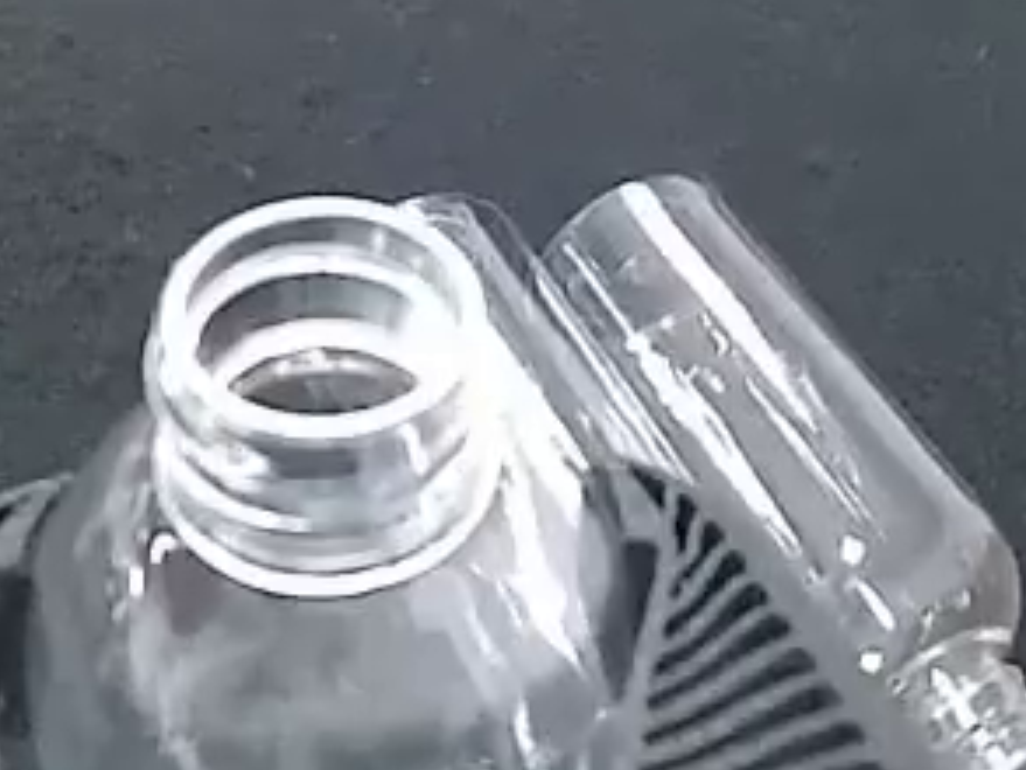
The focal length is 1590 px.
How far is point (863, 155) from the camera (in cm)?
33.5
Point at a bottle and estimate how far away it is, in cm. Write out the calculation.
Location: (327, 568)
Edge pixels: (47, 647), (597, 647)
Size in the image = 597 - 47 = 550 px
Real size ≈ 3.8 cm
Distance = focal length * real size / size in the image = 1590 * 3.8 / 550 = 11.0 cm
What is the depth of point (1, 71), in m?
0.32
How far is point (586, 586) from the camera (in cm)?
11.0
